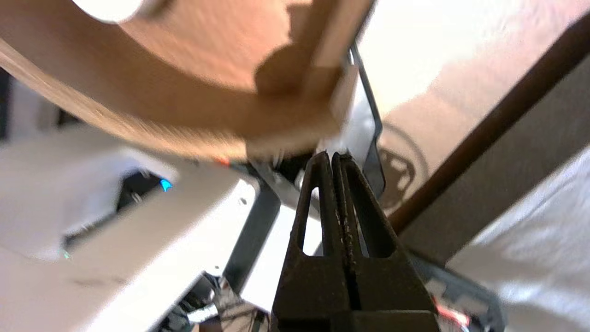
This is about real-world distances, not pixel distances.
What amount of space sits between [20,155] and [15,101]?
0.178 meters

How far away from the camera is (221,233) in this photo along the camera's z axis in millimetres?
347

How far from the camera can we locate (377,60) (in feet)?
2.317

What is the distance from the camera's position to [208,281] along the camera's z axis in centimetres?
40.1

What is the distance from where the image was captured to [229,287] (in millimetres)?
403

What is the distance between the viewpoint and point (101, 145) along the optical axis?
27.4 centimetres

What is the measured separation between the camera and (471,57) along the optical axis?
656 millimetres

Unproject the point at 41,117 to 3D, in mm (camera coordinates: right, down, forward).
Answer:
(-284, -55, 333)

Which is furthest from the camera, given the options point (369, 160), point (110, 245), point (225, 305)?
point (369, 160)

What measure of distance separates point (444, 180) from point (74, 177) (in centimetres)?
81.0

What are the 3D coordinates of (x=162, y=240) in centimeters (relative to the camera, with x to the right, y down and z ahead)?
(-9.0, 5.0, 20.4)

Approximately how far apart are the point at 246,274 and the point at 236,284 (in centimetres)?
2.9

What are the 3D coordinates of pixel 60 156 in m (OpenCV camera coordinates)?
(-0.185, -0.009, 0.235)

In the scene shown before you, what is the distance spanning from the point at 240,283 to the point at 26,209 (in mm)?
243

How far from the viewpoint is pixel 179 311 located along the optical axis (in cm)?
41.3

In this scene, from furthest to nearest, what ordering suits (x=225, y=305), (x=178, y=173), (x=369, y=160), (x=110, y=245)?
(x=369, y=160), (x=225, y=305), (x=178, y=173), (x=110, y=245)

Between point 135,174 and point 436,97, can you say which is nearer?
point 135,174

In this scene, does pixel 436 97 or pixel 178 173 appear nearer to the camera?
pixel 178 173

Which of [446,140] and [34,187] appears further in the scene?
[446,140]

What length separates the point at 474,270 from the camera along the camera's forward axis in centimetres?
48.0

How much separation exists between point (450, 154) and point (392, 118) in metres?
0.178

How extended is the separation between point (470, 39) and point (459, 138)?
0.762 ft

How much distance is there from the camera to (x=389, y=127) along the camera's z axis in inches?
30.68
